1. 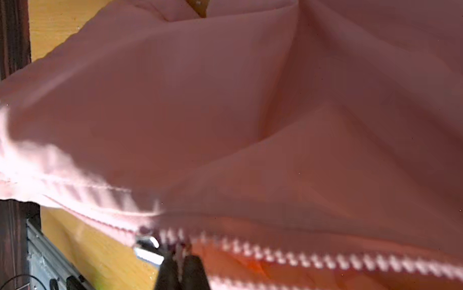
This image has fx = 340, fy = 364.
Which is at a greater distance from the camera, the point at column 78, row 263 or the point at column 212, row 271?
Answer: the point at column 78, row 263
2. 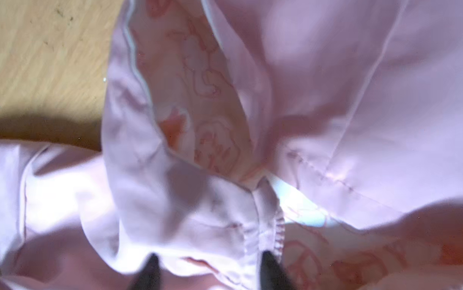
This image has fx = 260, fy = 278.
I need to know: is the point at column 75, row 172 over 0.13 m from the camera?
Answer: yep
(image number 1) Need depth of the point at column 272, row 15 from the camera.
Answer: 0.204 m
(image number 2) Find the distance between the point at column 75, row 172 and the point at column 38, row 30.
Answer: 0.122 m
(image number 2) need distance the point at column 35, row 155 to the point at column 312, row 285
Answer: 0.237 m
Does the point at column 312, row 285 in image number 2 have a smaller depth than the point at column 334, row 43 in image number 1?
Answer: yep
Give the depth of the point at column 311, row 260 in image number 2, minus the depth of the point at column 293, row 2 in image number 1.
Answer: -0.037 m
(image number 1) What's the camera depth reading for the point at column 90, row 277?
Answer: 0.577 m
